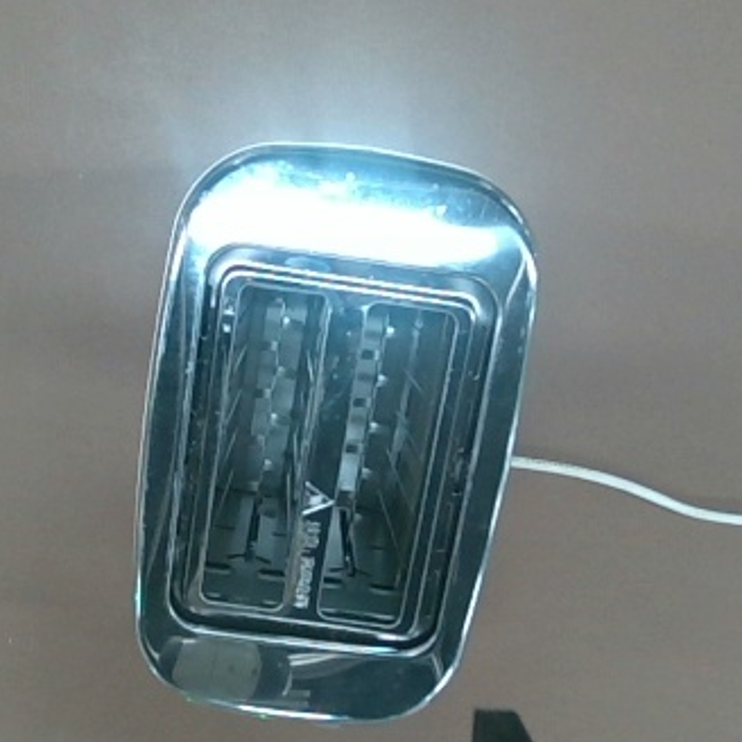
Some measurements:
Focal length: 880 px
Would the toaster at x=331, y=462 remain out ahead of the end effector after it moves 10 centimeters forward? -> Yes
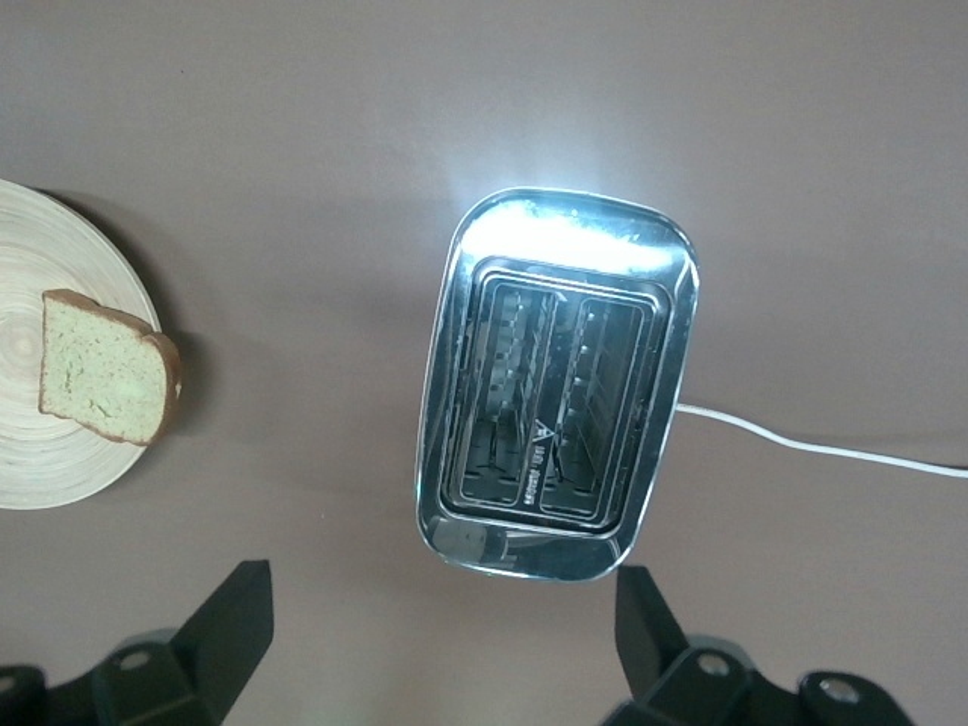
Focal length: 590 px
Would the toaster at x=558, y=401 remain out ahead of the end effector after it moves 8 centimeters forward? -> Yes
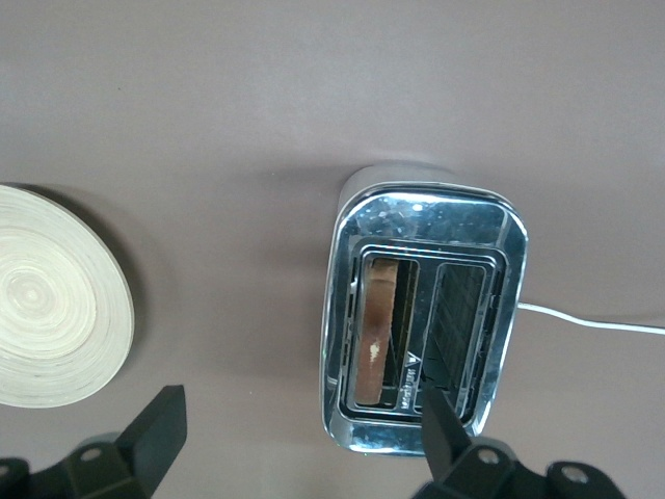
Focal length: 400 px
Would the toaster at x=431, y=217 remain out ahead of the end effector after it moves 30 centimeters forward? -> No
